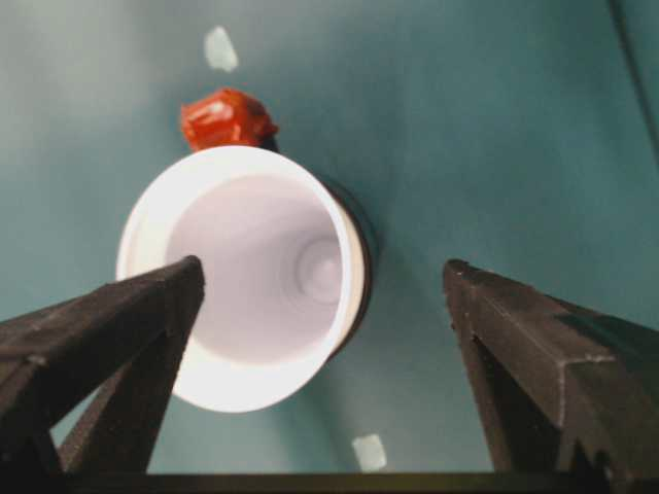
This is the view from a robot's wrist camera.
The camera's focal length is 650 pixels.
Say the depth of the spot at pixel (391,295). 277 mm
Would you say the spot at pixel (28,251) or the spot at pixel (625,340) is farther from the camera? the spot at pixel (28,251)
Where along the depth axis is the spot at pixel (81,183), counting from the camera? 284 mm
